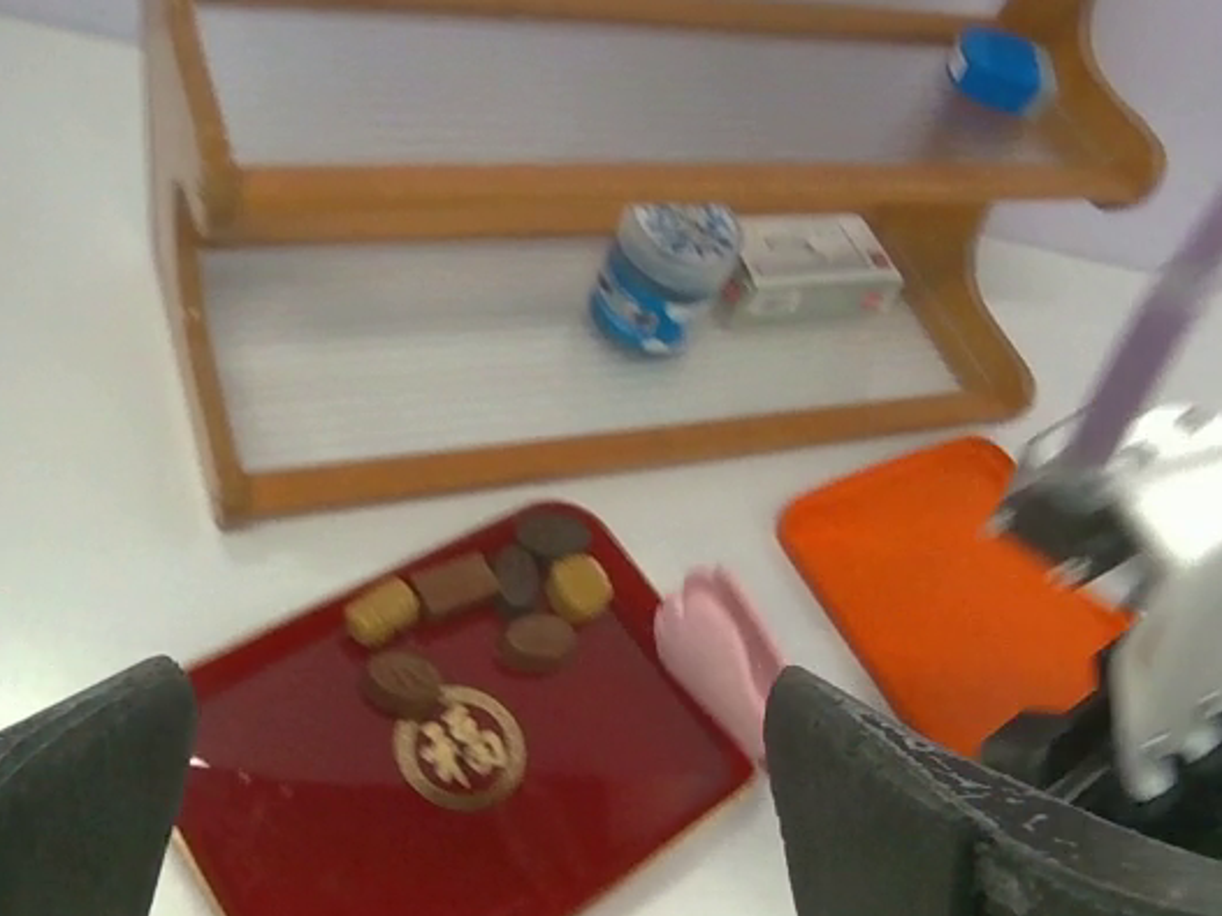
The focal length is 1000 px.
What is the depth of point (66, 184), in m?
0.540
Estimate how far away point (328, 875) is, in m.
0.390
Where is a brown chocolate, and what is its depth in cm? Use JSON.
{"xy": [397, 682], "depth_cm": 42.6}
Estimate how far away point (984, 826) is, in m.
0.085
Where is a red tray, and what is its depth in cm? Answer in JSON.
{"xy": [383, 891], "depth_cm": 39.3}
